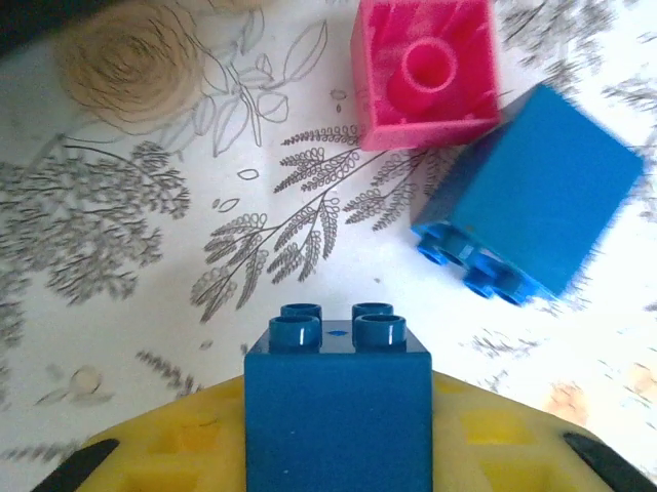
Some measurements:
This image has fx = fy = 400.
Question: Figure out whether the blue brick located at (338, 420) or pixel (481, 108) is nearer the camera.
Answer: blue brick located at (338, 420)

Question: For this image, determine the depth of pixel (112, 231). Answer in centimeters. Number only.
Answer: 11.0

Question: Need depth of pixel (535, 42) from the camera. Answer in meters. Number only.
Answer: 0.120

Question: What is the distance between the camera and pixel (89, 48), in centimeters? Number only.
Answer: 11.0

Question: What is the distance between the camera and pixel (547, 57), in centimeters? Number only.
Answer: 12.1

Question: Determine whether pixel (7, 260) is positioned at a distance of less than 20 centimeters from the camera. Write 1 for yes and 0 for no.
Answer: 1

